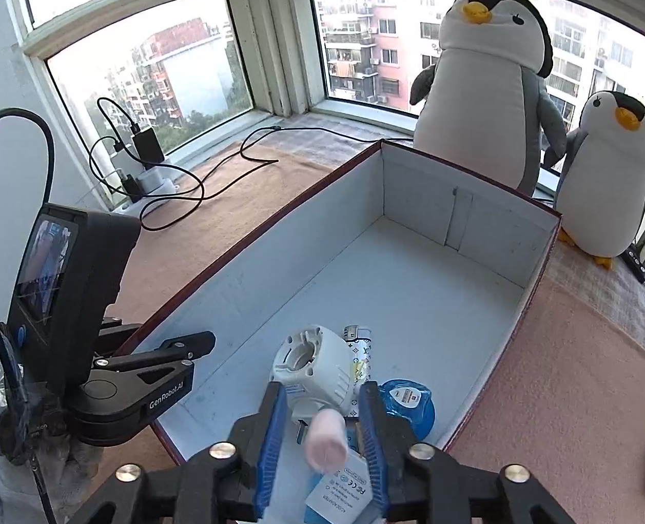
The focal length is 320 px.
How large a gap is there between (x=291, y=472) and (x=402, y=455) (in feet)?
0.564

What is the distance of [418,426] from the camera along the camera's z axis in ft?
0.616

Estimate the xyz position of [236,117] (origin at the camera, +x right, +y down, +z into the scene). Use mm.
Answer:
(-183, -322, 626)

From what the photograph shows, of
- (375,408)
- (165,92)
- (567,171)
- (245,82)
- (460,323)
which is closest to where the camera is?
(375,408)

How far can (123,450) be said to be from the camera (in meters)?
0.213

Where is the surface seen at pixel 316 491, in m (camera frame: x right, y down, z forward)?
(-0.004, 0.143, 0.161)

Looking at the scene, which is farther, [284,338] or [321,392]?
[284,338]

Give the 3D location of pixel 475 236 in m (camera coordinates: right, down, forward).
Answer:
(0.153, -0.029, 0.293)

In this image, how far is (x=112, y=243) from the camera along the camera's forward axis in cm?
10.8

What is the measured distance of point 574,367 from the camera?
21.4 centimetres

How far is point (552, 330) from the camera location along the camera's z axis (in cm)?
24.4

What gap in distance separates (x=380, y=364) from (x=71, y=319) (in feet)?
0.732

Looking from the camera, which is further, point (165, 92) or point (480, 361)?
point (165, 92)

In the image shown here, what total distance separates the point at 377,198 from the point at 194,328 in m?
0.232

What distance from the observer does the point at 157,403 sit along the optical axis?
0.134 meters

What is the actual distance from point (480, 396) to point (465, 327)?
0.144 m

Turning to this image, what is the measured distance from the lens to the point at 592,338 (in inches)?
9.02

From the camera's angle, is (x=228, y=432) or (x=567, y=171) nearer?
(x=228, y=432)

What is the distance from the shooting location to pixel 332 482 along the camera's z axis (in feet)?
0.532

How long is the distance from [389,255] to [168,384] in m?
0.249

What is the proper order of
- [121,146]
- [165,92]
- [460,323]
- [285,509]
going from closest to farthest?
[285,509] < [460,323] < [121,146] < [165,92]

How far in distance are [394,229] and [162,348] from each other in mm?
268

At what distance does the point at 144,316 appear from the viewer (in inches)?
12.55
